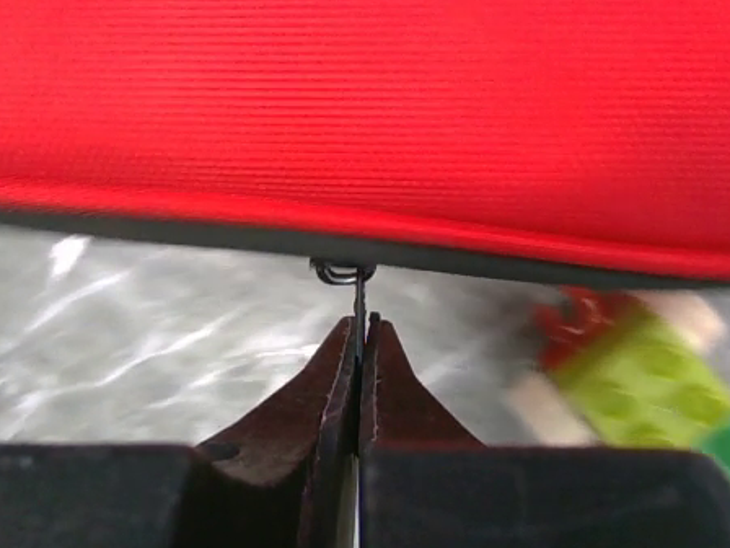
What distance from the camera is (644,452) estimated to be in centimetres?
3.3

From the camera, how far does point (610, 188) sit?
0.591 feet

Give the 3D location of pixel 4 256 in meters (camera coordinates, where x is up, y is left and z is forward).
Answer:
(0.006, 0.118, 0.213)

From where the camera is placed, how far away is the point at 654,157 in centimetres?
17.9

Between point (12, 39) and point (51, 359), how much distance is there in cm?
10.3

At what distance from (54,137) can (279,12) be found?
0.268 feet

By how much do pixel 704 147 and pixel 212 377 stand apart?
0.168 m

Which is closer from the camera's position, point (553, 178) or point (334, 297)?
point (553, 178)

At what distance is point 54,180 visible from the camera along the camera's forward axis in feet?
0.676

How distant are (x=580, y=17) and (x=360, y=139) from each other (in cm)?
7.1

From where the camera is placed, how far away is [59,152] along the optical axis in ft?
0.667

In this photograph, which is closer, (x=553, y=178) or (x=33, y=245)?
(x=553, y=178)

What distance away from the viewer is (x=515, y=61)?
0.579 ft

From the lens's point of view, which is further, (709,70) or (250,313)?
(250,313)

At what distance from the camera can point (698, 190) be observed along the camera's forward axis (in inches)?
7.25

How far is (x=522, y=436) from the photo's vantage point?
8.36 inches

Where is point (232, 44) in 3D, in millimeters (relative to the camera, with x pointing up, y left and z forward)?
(68, 39, 189)

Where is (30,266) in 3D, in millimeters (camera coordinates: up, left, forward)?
(3, 110, 213)

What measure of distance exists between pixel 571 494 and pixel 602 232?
0.167 meters

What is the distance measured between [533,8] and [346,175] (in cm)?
7.1

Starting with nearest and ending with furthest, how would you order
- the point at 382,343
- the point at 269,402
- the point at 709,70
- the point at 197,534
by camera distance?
the point at 197,534 → the point at 269,402 → the point at 382,343 → the point at 709,70

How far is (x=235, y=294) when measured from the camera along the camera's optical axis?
21.0 cm

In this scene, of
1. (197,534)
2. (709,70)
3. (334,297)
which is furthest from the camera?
(334,297)
